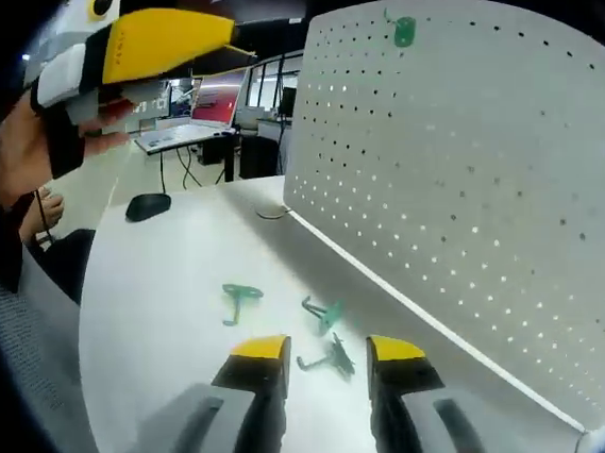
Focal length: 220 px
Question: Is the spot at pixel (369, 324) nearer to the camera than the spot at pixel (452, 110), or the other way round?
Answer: The spot at pixel (452, 110).

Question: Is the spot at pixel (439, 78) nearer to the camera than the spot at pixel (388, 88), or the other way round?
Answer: The spot at pixel (439, 78).

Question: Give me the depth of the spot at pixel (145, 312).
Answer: 19.0 cm.

